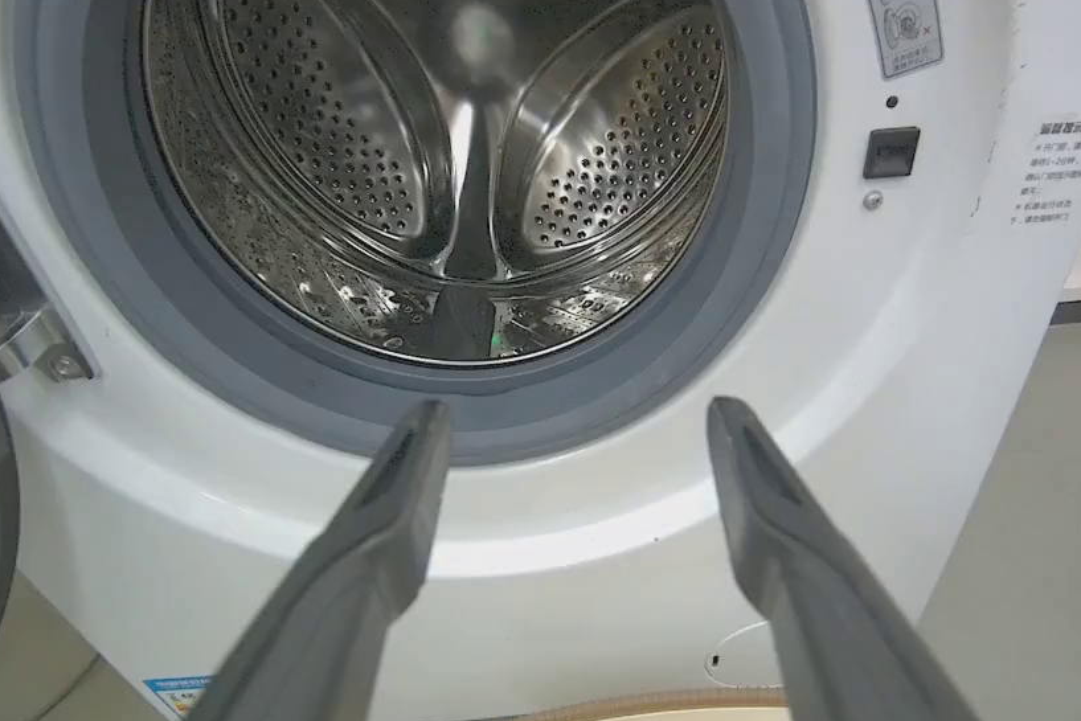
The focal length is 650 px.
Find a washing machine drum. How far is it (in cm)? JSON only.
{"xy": [471, 189], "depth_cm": 64.3}
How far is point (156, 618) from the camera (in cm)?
43.6
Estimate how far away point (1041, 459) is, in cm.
77.7
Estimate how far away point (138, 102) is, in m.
0.300
